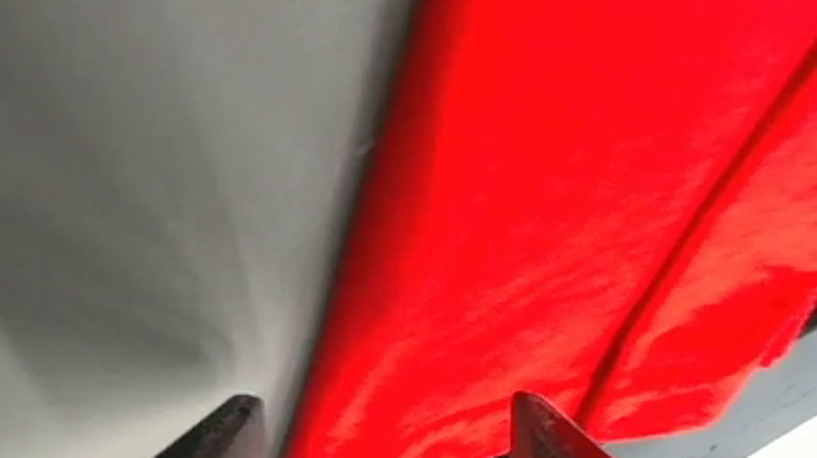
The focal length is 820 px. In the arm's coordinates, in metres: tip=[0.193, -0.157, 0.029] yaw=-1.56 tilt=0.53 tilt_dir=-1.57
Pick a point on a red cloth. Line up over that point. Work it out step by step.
Red cloth: pixel (715, 30)
Spot straight below the gripper: (347, 358)
Error right in the image ≈ 0.077 m
Error up in the image ≈ 0.045 m
Image right, in the arm's axes = (cos(yaw), sin(yaw)) = (cos(-1.56), sin(-1.56)) = (0.011, -1.000)
Image up, in the arm's axes = (-sin(yaw), cos(yaw)) = (1.000, 0.011)
Move = error right × image right + error up × image up = 0.077 × (0.011, -1.000) + 0.045 × (1.000, 0.011) = (0.046, -0.077) m
Goal = tip + move = (0.193, -0.157) + (0.046, -0.077) = (0.239, -0.234) m
Length of the move = √(0.046² + (-0.077)²) = 0.090 m
Already lined up (within 0.02 m)? 0.090 ≥ 0.02, so no
